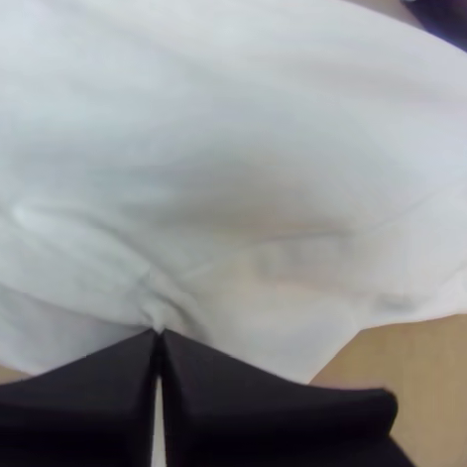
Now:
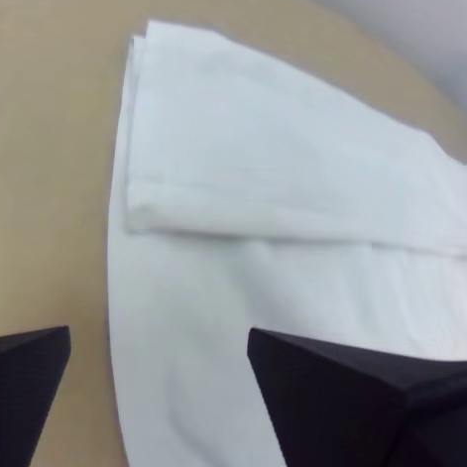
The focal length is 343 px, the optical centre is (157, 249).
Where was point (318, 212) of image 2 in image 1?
out of view
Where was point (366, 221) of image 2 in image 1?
[2, 109]
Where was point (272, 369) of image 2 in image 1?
on the gripper
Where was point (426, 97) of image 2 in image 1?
out of view
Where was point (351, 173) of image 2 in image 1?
out of view
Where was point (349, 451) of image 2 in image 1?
on the gripper
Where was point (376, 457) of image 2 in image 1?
on the gripper
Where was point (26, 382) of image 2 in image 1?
on the gripper
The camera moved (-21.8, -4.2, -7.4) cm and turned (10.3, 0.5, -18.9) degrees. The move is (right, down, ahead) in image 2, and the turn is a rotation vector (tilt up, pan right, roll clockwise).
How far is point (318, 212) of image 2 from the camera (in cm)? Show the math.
Same point in image 1: out of view, so can't triangulate
Depth ~ 21.9 cm
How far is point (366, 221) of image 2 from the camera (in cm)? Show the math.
Same point in image 1: (2, 109)
Lens distortion: too large to triangulate
Depth ~ 23.0 cm
